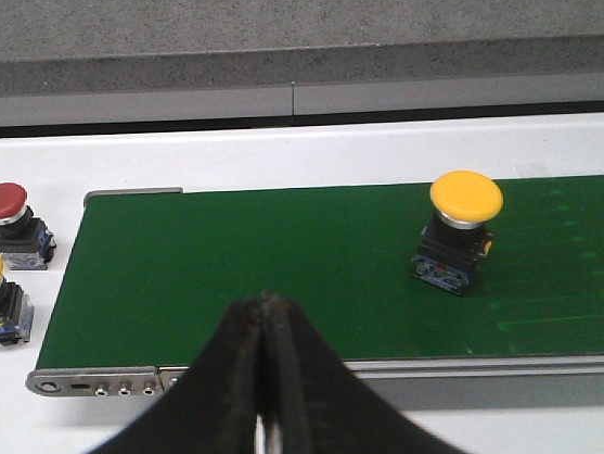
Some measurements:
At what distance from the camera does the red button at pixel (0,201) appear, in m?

0.417 metres

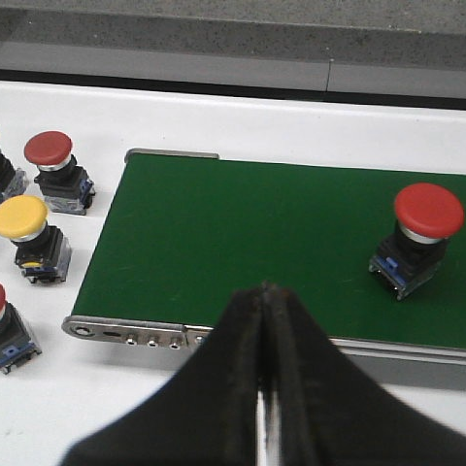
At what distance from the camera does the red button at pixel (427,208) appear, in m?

0.286 metres

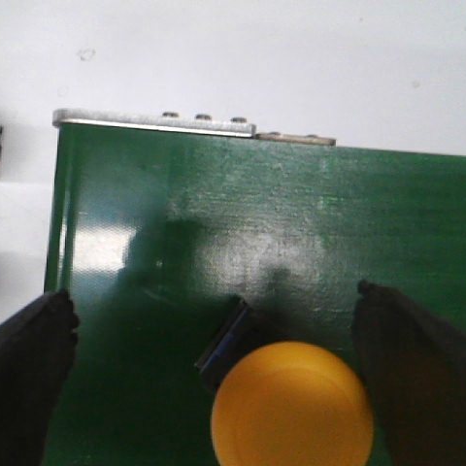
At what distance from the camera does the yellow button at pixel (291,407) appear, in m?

0.110 metres

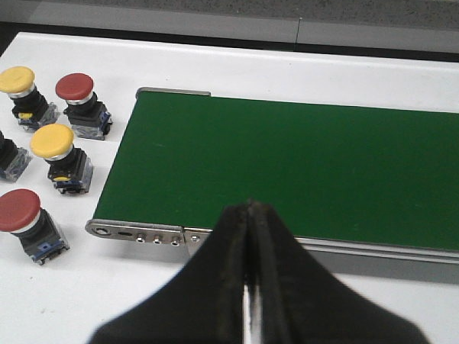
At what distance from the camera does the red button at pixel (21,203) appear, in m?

0.310 metres

